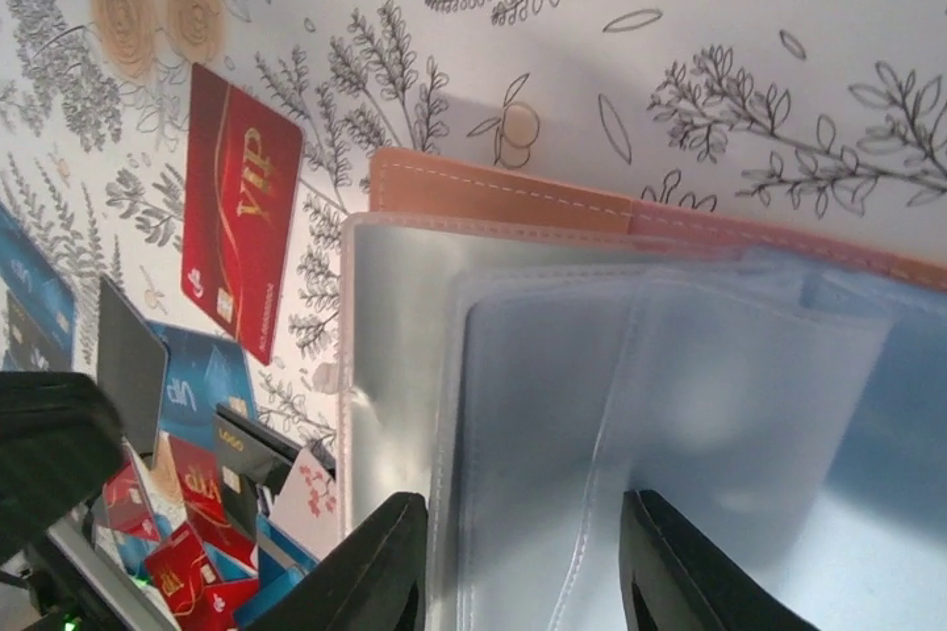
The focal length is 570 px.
Relative to the red VIP card @ column 245, row 138, which way, left or right in the camera view, is the gripper's sideways misalignment?
Answer: Right
Suppose the robot wants the red VIP card @ column 245, row 138 to leave its view as fast as possible. Should it rotate the camera left or right?
Answer: Right
If you spun the picture half a turn, which of the blue VIP card @ column 205, row 368 or the red VIP card @ column 245, row 138 would sit higher in the frame?
Answer: The blue VIP card
